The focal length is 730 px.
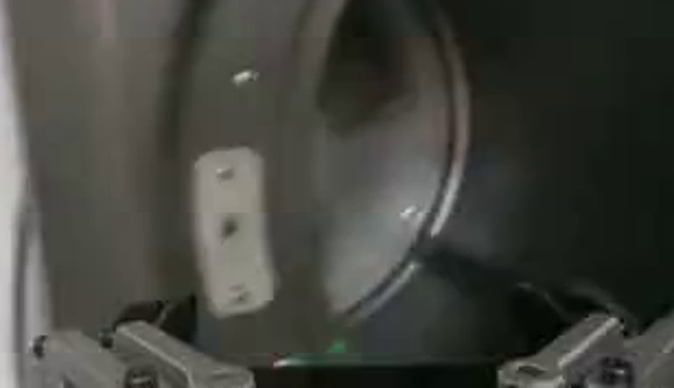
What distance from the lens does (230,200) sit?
38.7cm

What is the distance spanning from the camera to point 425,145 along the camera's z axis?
1221mm

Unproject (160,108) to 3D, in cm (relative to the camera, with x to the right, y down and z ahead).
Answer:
(-8.8, -4.3, 35.9)

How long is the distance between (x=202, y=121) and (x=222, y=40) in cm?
4.3

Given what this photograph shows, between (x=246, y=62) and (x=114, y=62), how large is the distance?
0.224 feet

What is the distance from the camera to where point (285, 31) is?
1.263 ft

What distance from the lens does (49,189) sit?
1.203 feet

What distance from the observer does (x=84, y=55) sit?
0.34 meters

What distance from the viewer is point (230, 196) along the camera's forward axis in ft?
1.27

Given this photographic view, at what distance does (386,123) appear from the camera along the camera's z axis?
1.22m

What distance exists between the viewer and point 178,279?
0.38 metres

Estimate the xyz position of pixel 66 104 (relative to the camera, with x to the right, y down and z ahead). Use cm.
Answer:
(-13.3, -4.4, 35.1)

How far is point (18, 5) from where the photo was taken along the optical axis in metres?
0.34

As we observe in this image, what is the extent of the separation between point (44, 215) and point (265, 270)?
119 millimetres

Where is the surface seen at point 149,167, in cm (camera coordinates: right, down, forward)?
(-9.4, -1.4, 36.3)
